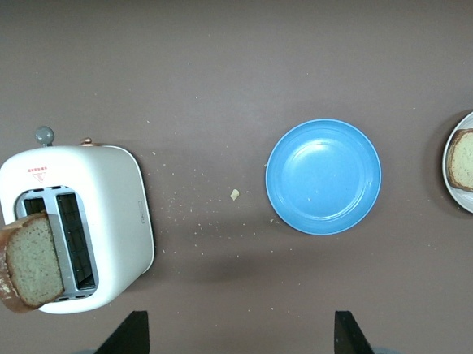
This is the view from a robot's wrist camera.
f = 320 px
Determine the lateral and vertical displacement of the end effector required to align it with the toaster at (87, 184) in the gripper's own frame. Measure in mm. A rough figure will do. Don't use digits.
Left: two hundred eleven millimetres, up: fifty-nine millimetres
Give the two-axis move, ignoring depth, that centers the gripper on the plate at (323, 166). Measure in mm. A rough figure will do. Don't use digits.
Right: one hundred fifteen millimetres, up: eighty-three millimetres
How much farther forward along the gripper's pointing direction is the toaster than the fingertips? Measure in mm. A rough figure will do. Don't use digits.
Two hundred thirty-six millimetres
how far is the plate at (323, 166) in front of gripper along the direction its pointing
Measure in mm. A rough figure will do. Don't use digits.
Three hundred ninety-two millimetres
